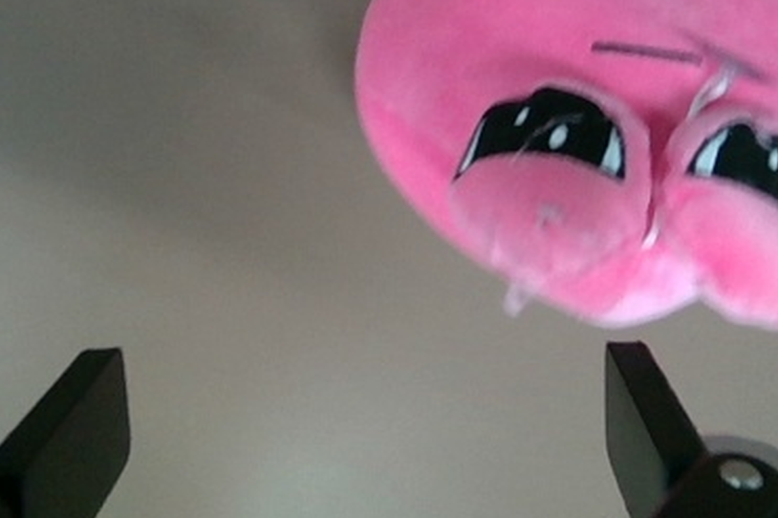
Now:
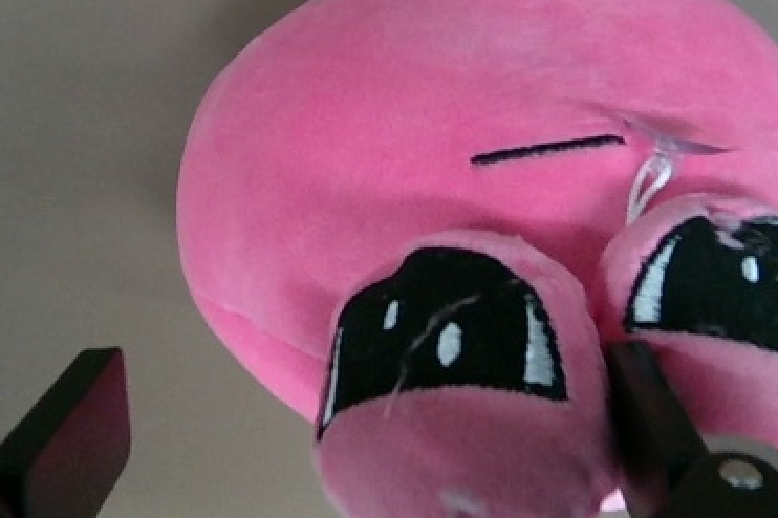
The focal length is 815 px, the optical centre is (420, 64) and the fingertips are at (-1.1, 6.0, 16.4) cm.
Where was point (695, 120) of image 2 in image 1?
[757, 63]
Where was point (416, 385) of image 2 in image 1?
[534, 150]
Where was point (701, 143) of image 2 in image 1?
[755, 78]
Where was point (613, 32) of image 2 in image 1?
out of view
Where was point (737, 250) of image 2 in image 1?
[766, 149]
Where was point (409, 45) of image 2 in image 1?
out of view
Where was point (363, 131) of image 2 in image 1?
[522, 8]
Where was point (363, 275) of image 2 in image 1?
[503, 96]
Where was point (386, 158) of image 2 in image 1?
[534, 30]
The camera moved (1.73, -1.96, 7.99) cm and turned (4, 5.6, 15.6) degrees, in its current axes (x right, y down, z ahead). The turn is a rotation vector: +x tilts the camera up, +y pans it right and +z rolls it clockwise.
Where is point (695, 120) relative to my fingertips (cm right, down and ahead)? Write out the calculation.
Match in image 1: (757, 63)
Lens distortion: small
Corrected for the turn = (757, 63) rotated by (-4, -5.6, -15.6) degrees = (663, 41)
Parallax in y = 41 - 120 = -79 px
Pixels from centre = 41 - 64 = -23 px
Depth = (focal length · move down - pixels from centre · move ahead) / parallax = (815 · (-1.96) - (-23) · 7.99) / (-79) = (-1597.4 - (-183.77)) / (-79) = -1413.63 / (-79) = 17.9 cm
Right of the camera = (x - centre x) · depth / focal length = (695 - 420) · 17.9 / 815 = 6.0 cm
Down from the camera = (y - centre y) · depth / focal length = (120 - 64) · 17.9 / 815 = 1.2 cm
From the fingertips = (right, down, depth) - fingertips = (6.0, 1.2, 17.9) - (-1.1, 6.0, 16.4) = (7.1, -4.8, 1.5) cm
Would closing now pinch that exact spot? no
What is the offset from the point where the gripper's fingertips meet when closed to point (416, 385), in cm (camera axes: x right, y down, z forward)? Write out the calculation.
Match in image 1: (534, 150)
Lens distortion: small
Corrected for the turn = (534, 150) rotated by (-4, -5.6, -15.6) degrees = (482, 183)
Parallax in y = 183 - 385 = -202 px
Pixels from centre = 183 - 64 = 119 px
Depth = (focal length · move down - pixels from centre · move ahead) / parallax = (815 · (-1.96) - 119 · 7.99) / (-202) = (-1597.4 - 950.81) / (-202) = -2548.21 / (-202) = 12.6 cm
Right of the camera = (x - centre x) · depth / focal length = (416 - 420) · 12.6 / 815 = -0.1 cm
Down from the camera = (y - centre y) · depth / focal length = (385 - 64) · 12.6 / 815 = 5.0 cm
From the fingertips = (right, down, depth) - fingertips = (-0.1, 5.0, 12.6) - (-1.1, 6.0, 16.4) = (1.0, -1.0, -3.8) cm
Would closing now pinch that exact spot? maybe
